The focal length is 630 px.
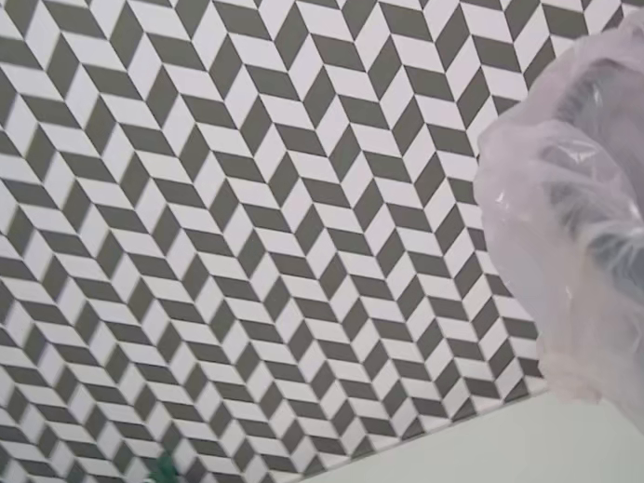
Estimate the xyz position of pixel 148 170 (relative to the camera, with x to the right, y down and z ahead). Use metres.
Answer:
(-0.113, -0.044, 0.454)

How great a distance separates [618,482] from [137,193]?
0.37 m

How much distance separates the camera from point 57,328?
1.672ft

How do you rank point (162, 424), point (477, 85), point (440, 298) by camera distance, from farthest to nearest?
point (162, 424) > point (440, 298) > point (477, 85)

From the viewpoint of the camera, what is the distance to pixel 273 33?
1.342 feet

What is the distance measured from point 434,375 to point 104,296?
25.7 cm

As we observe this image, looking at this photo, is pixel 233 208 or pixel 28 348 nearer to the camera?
pixel 233 208

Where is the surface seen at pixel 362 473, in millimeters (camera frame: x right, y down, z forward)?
(36, 176, 498)

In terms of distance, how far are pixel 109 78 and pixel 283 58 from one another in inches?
4.45

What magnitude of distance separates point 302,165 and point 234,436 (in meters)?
0.23

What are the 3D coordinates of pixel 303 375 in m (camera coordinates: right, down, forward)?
(-0.010, 0.101, 0.504)

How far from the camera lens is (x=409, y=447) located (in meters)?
0.49

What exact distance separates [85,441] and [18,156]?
0.23 meters

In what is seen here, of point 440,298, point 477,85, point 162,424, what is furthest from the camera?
point 162,424

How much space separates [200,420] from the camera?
0.53 metres

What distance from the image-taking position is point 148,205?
18.23 inches

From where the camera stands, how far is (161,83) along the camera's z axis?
43.0cm

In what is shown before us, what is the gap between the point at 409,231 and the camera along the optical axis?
0.45 metres

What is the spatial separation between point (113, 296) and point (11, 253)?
7.3 centimetres

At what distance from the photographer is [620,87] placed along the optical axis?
0.20 metres

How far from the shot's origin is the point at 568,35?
388mm

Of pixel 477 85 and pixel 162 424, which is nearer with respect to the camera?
pixel 477 85

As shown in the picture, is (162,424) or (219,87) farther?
(162,424)
